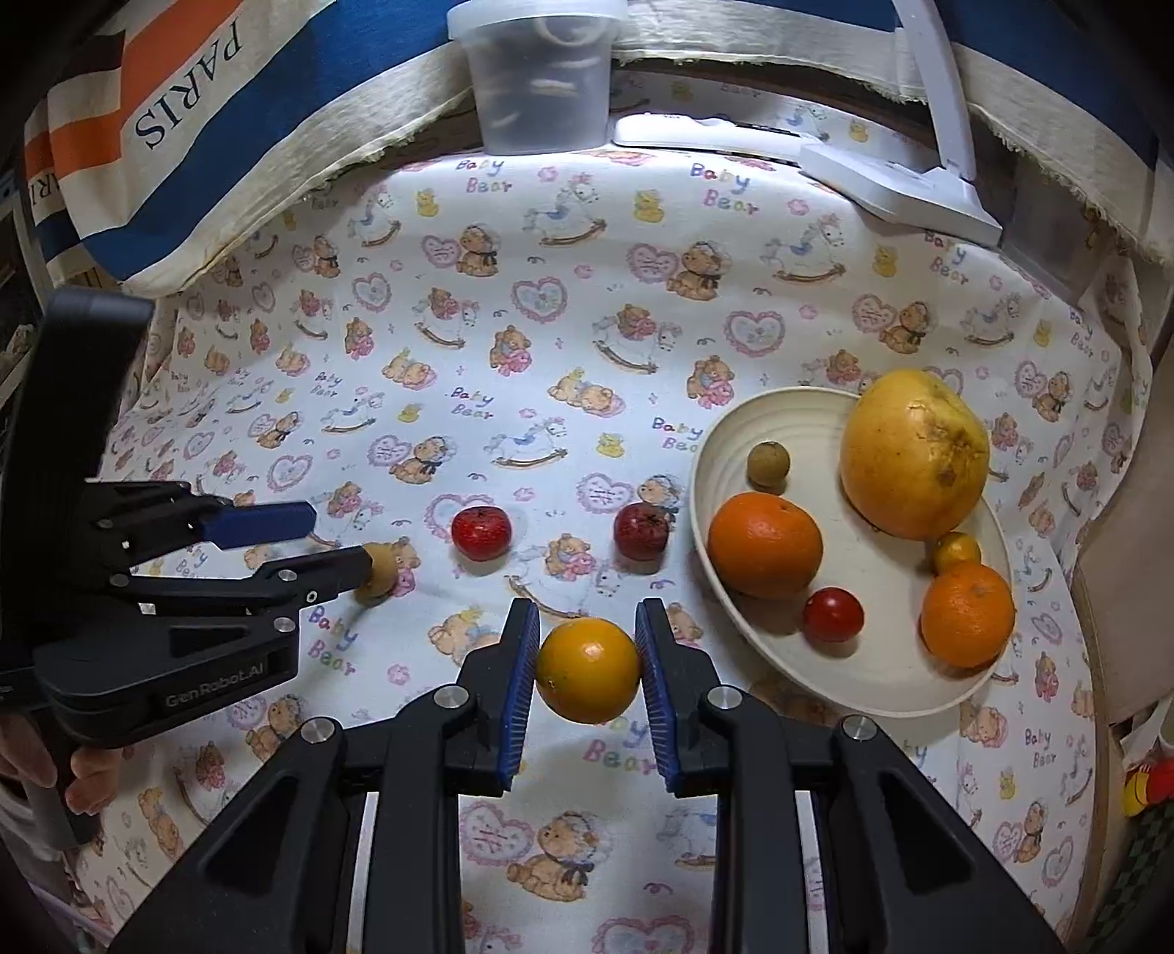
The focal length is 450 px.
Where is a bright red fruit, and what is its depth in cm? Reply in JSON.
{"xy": [483, 531], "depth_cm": 19.0}
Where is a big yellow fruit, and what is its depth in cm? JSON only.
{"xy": [915, 452], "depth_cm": 16.1}
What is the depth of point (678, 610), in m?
0.187
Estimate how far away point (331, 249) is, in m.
0.252
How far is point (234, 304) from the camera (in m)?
0.301
